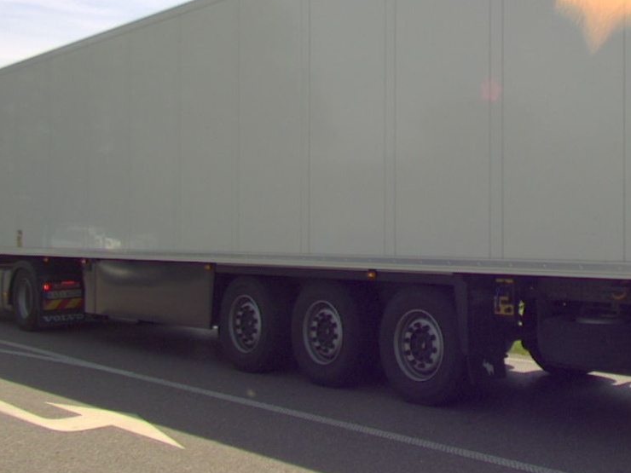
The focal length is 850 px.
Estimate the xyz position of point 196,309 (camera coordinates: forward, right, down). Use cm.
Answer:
(981, -127, 78)

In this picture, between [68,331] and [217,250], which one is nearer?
[217,250]

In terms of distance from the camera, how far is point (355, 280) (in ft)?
27.3

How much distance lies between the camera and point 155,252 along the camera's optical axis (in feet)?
34.4

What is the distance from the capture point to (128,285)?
1108 cm

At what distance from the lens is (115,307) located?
43.2 ft

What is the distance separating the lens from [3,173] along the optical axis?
46.4ft

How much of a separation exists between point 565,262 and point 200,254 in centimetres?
488

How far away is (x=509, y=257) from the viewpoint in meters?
6.22

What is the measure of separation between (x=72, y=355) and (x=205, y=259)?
225cm

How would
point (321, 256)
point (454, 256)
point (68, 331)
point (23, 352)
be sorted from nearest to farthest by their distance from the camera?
point (454, 256) < point (321, 256) < point (23, 352) < point (68, 331)

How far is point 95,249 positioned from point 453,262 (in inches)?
246

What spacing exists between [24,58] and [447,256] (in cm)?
896

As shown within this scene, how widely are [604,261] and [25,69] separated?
409 inches

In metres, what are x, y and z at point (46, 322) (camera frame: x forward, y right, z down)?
(13.04, -3.74, 1.19)

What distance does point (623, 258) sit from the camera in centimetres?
543

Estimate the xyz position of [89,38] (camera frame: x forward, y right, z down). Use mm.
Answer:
(11780, -2878, -2527)

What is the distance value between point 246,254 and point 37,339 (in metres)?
4.54

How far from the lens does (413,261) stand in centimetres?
717

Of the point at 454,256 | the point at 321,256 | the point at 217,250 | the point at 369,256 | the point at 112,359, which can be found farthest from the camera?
the point at 112,359

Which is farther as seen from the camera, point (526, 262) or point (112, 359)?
point (112, 359)

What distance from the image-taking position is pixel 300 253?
824 cm

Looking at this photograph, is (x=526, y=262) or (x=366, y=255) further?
(x=366, y=255)
